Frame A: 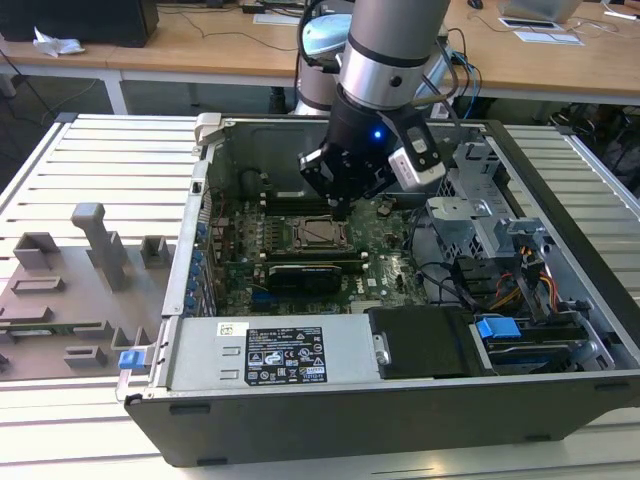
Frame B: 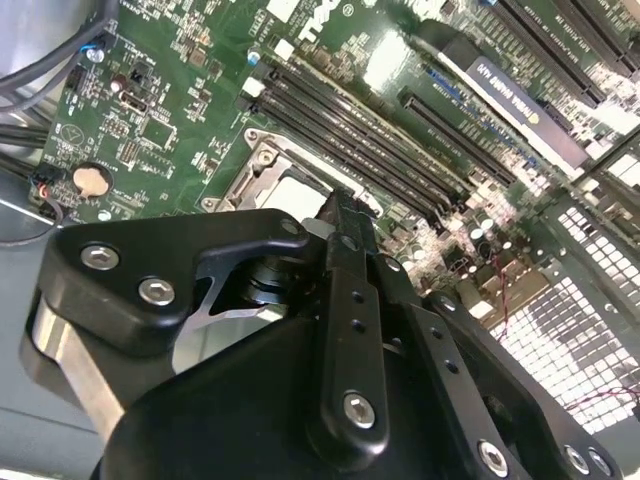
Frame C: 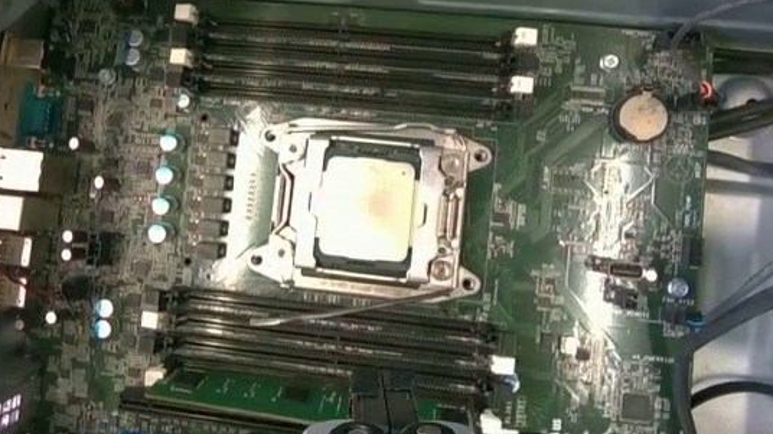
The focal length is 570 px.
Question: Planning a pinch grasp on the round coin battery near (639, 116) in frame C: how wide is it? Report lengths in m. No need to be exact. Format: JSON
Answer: {"estimate_m": 0.02}

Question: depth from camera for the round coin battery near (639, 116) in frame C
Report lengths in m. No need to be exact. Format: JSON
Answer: {"estimate_m": 0.24}

